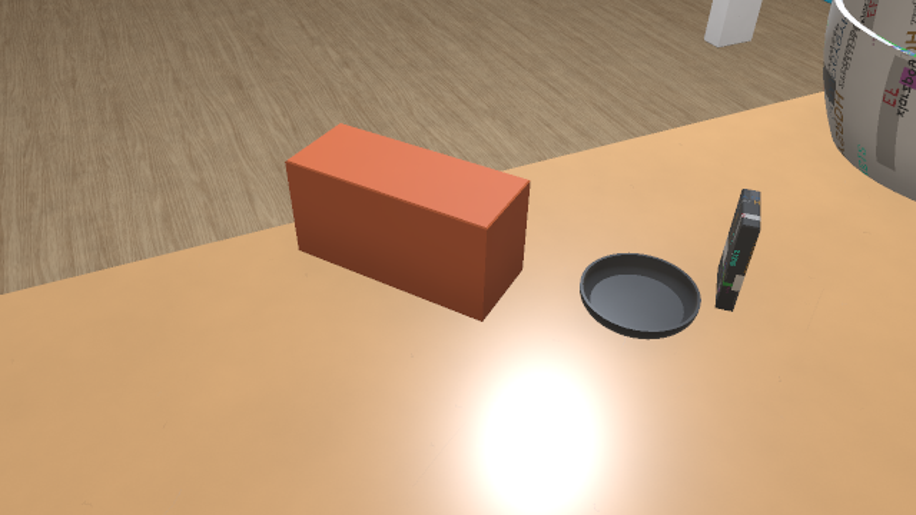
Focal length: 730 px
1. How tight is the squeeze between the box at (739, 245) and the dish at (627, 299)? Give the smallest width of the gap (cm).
1.1 centimetres.
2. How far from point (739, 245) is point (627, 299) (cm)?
6.6 centimetres.
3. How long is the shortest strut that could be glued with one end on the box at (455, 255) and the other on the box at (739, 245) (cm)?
10.9 centimetres.
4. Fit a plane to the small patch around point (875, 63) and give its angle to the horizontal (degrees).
84 deg.
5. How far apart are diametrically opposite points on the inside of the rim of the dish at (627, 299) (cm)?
6.2 centimetres.
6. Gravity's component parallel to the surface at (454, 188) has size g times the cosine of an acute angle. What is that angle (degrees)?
90 deg.
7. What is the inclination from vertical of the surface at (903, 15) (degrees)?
12 deg.
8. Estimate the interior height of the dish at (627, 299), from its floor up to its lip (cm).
1.0 centimetres.
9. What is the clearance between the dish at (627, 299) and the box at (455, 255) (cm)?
3.6 centimetres.
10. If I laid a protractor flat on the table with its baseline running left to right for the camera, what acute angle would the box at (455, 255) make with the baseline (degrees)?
29 deg.
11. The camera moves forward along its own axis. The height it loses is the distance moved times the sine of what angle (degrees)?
39 deg.
